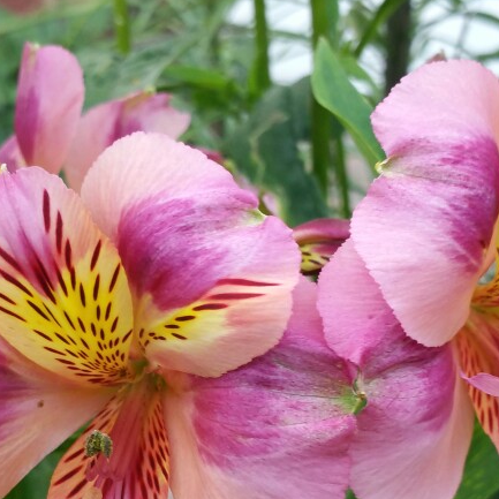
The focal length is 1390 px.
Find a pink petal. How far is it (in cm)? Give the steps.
Pixel: (435, 194)
Endpoints: (416, 339), (455, 62)
Size in pixels = √((455 − 416)² + (339 − 62)²) = 280 px
Actual size ≈ 4.8 cm
Distance = focal length × actual size ÷ size in pixels = 1390 × 4.8 ÷ 280 = 23.8 cm
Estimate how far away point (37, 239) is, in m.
0.241
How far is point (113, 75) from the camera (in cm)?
36.5
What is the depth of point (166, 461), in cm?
25.6
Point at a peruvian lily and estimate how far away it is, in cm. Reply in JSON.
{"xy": [48, 129], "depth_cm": 28.7}
